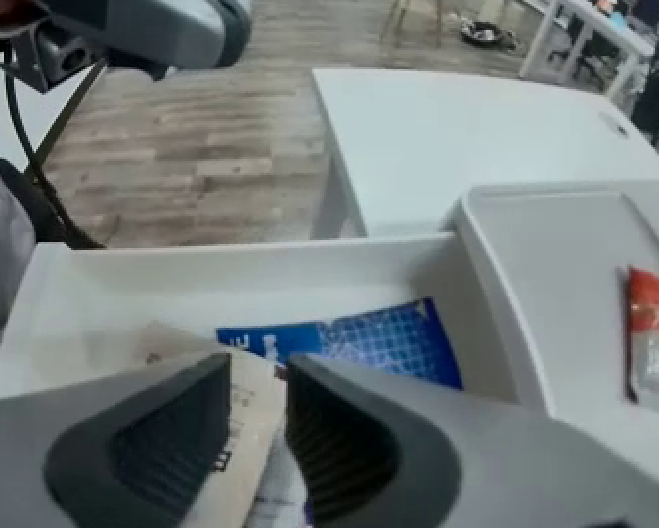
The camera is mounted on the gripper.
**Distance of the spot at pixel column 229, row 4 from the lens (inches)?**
about 2.9 in

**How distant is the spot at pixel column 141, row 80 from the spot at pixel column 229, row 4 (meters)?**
about 2.073 m

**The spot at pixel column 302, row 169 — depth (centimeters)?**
about 126.9 cm

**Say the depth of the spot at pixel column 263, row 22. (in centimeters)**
about 198.8 cm

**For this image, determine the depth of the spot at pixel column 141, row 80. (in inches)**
about 56.4 in

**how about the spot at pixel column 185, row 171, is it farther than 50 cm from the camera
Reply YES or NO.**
YES

